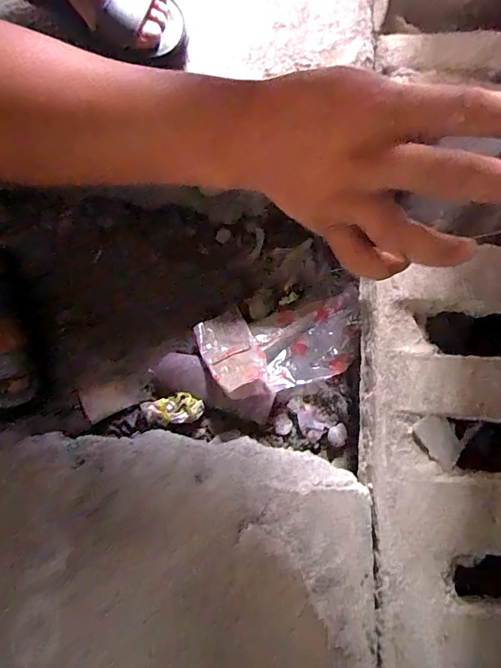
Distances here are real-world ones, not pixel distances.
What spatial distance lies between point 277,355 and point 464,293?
0.822ft

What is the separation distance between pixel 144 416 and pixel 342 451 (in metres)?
0.265

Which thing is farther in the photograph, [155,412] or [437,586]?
[155,412]

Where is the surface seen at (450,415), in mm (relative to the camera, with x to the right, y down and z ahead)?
(198, 81, 424)

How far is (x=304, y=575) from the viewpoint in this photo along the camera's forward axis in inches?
14.53

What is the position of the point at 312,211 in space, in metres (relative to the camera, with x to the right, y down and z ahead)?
(0.036, -0.072, 0.248)

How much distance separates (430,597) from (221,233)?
20.16 inches

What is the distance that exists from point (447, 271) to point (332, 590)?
0.330m

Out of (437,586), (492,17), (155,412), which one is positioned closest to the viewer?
(437,586)

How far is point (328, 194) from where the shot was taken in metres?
0.238

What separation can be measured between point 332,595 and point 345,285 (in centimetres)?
38.8

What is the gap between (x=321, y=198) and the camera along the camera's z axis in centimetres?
24.2

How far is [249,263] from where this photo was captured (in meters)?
0.642

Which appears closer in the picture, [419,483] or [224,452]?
[419,483]

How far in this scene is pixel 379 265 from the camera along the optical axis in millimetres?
241

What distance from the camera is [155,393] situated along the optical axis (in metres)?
0.585

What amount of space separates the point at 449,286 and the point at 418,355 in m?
0.084

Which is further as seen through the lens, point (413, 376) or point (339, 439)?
point (339, 439)

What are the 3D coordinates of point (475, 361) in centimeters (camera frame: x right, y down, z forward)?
(22.7, 2.7, 43.0)

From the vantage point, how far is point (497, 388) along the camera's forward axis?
42.2 cm

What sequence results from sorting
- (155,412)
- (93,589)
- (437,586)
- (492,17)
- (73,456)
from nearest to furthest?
(93,589)
(437,586)
(73,456)
(155,412)
(492,17)

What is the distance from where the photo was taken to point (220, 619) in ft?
1.094

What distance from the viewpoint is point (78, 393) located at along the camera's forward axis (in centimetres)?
56.2
